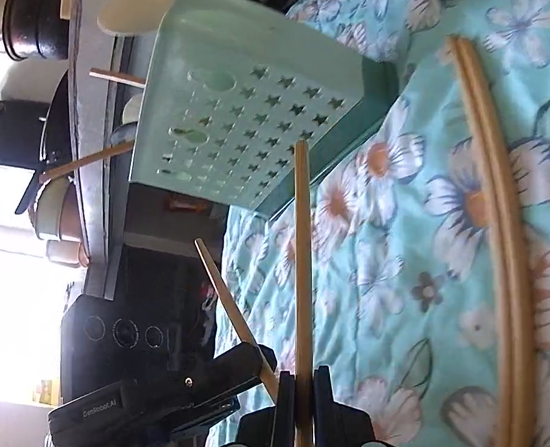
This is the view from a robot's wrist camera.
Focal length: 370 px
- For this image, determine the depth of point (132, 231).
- About 1.130 meters.
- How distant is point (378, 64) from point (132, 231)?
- About 1.050 meters.
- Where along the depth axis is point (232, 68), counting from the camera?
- About 0.197 meters.
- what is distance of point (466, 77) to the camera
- About 0.144 meters.
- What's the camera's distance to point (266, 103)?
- About 0.222 meters.
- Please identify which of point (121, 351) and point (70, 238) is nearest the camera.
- Point (121, 351).
